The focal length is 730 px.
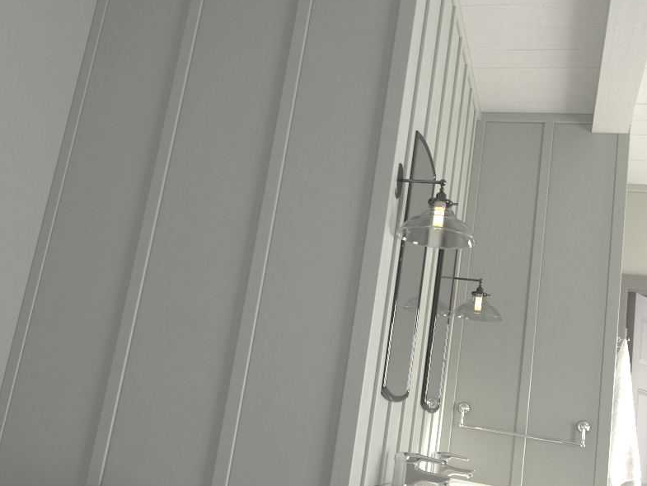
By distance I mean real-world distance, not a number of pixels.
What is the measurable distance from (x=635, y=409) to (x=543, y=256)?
4.59 feet

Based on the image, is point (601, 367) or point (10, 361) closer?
point (10, 361)

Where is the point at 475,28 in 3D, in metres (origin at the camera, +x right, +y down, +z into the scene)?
(0.65, -0.92, 3.16)

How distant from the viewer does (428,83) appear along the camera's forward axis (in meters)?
2.57

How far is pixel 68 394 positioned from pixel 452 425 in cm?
202

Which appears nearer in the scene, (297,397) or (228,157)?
(297,397)

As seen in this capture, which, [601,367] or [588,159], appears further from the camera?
[588,159]

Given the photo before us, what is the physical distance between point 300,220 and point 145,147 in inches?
24.6

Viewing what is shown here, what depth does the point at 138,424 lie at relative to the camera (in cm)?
215

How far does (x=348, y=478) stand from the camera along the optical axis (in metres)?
1.93

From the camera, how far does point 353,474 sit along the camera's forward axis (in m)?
1.96

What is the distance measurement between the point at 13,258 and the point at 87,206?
289 millimetres

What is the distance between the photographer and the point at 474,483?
3.24 metres

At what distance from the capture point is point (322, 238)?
2.14 metres

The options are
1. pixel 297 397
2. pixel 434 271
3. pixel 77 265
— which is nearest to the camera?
pixel 297 397

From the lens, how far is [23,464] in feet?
7.30

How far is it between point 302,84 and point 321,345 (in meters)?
0.82

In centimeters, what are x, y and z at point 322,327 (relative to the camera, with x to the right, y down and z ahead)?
(0, 24, 207)

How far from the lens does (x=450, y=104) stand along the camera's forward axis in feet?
10.1

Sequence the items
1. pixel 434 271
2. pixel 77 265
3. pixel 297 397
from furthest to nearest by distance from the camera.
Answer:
pixel 434 271, pixel 77 265, pixel 297 397

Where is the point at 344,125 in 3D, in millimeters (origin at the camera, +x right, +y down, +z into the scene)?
(65, -358, 2214)

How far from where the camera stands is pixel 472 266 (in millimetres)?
3779

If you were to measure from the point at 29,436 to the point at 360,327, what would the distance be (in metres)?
1.11
